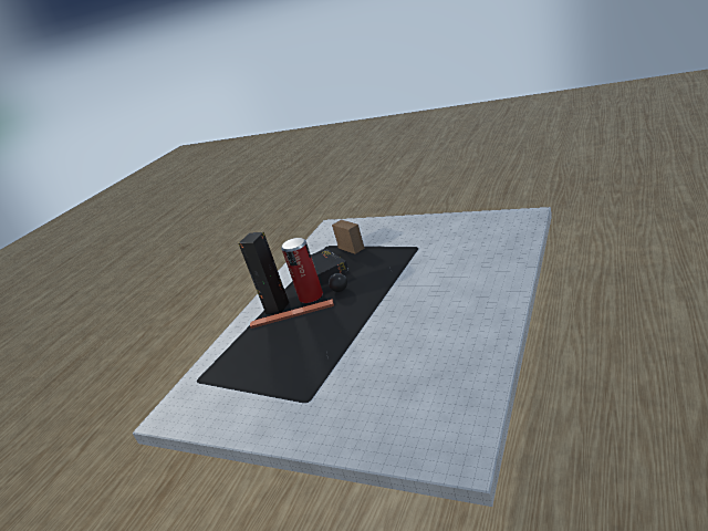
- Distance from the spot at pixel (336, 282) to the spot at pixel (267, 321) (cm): 16 centimetres
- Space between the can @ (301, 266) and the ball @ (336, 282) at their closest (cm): 2 centimetres
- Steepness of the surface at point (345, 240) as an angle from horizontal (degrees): 89°
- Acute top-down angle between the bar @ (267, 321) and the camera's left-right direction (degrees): 6°
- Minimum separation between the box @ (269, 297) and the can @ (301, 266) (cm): 2 centimetres
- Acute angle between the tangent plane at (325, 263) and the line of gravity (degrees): 89°
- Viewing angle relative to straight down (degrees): 62°
